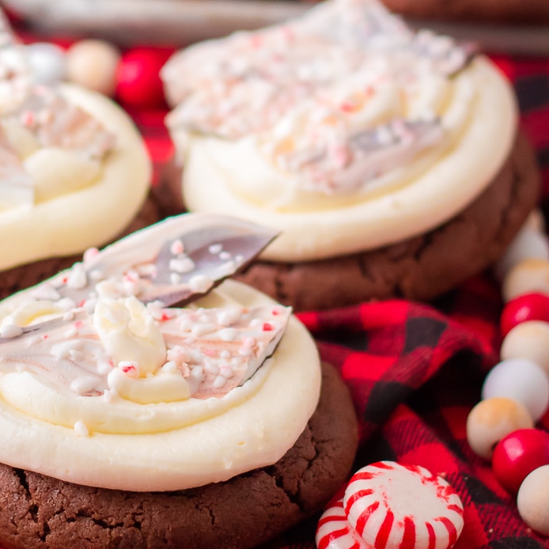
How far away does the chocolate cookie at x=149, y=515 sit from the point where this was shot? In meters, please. 0.329 meters
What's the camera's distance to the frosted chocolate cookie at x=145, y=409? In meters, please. 0.332 meters
